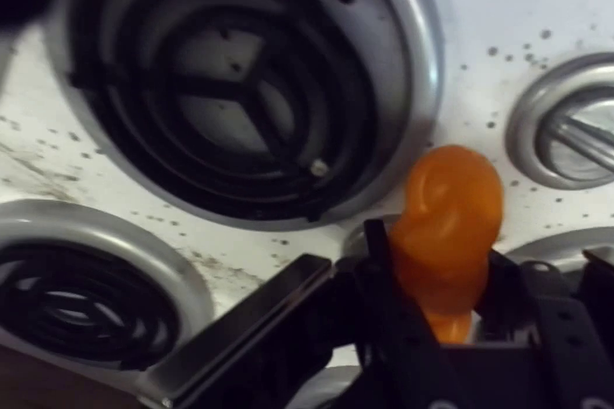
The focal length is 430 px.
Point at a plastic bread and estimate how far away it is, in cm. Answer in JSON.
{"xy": [453, 205], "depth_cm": 13.5}
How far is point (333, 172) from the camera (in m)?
0.17
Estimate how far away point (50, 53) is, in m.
0.15
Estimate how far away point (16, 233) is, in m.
0.21
